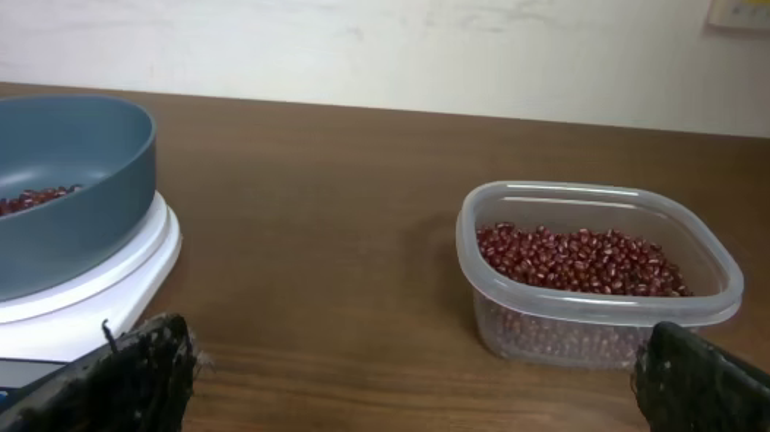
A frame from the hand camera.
<question>how much left or right till im lined up with the bowl at (x=41, y=142)
Use meters.</question>
<answer>Left: 0.284 meters</answer>
<question>From the tips of the fingers, how far forward along the approach axis is the bowl at (x=41, y=142), in meters?</question>
<answer>Roughly 0.251 meters</answer>
